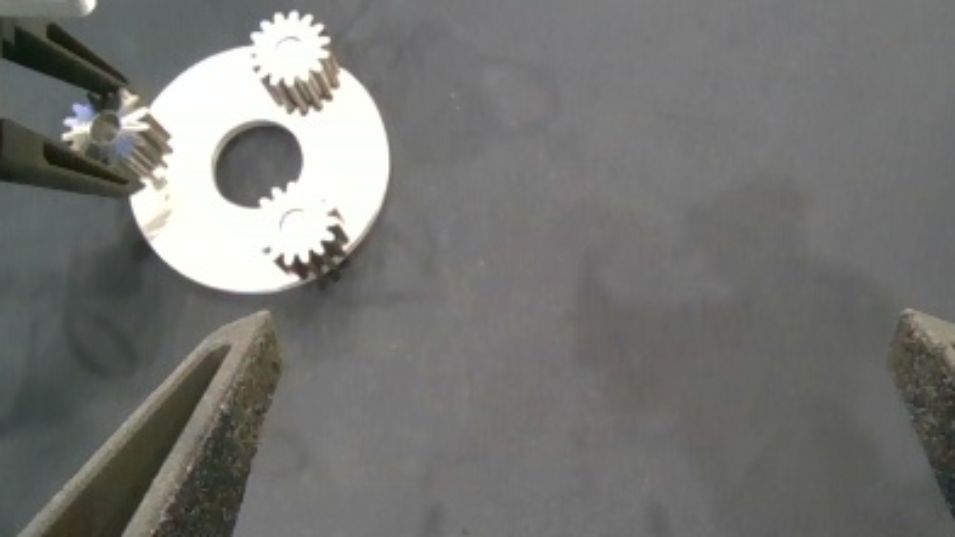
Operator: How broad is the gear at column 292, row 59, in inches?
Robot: 1.5 in
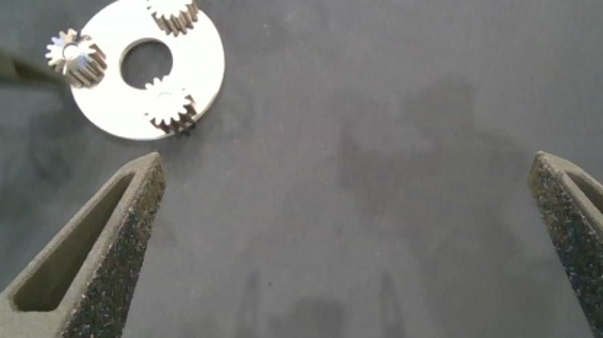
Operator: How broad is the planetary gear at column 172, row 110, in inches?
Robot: 1.4 in
